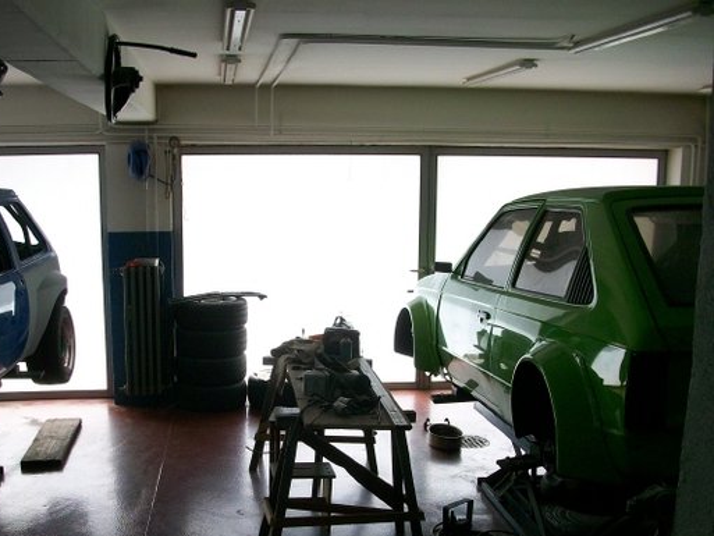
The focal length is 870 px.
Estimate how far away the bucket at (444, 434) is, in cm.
567.5
